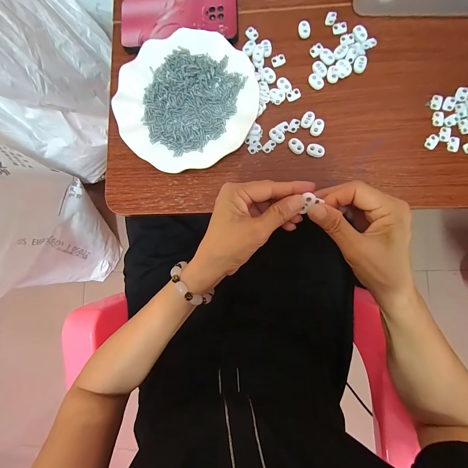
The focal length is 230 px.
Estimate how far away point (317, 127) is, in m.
0.304
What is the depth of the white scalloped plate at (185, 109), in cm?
31.4
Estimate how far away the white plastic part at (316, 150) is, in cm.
30.5
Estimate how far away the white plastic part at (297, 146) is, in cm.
30.8
